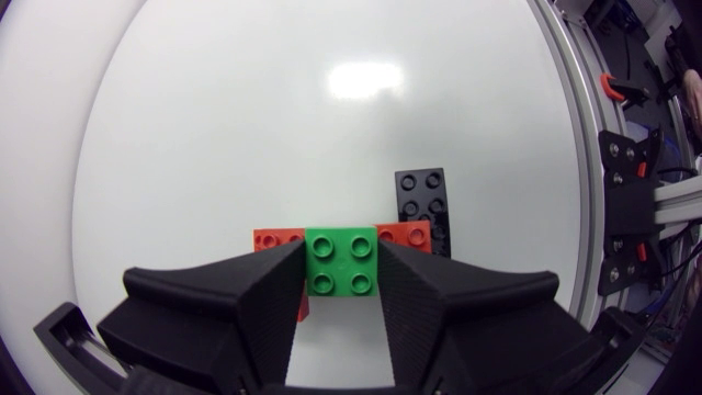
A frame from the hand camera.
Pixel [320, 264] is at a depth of 4.5 inches.
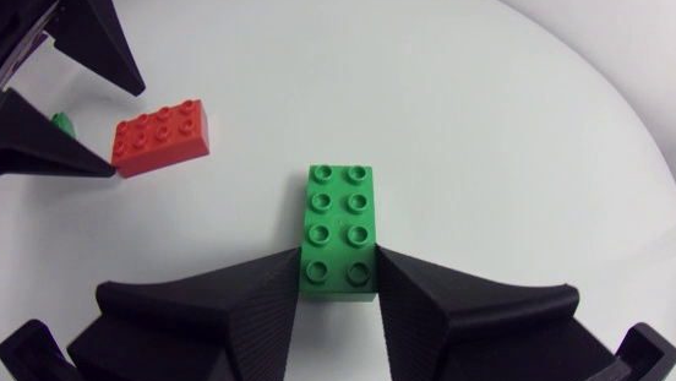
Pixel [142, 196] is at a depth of 5.5 inches.
